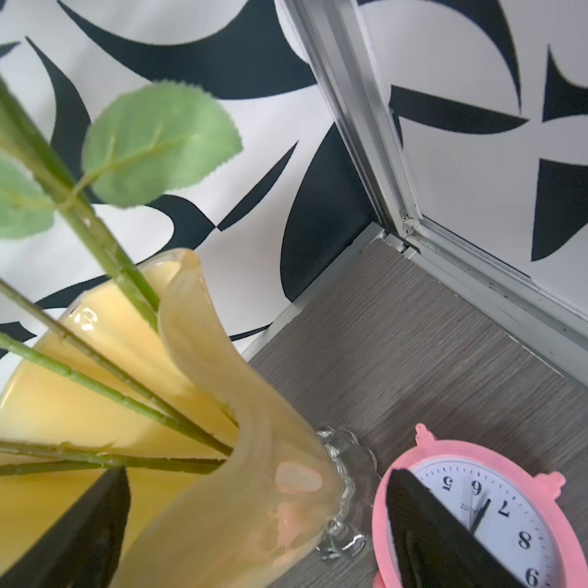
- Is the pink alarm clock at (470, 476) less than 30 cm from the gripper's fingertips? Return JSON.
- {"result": true}
